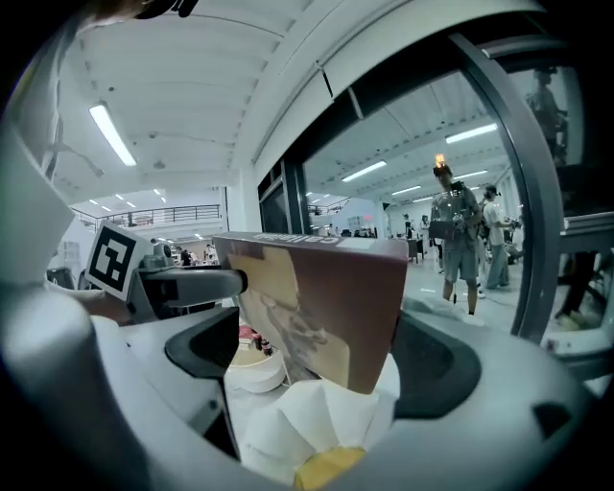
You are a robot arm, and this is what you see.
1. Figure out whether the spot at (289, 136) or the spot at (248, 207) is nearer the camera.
spot at (289, 136)
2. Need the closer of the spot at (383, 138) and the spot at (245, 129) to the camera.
spot at (245, 129)
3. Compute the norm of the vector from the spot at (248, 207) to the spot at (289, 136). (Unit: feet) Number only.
4.1
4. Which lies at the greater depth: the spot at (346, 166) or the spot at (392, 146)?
spot at (346, 166)
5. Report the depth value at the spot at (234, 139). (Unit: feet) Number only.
6.0
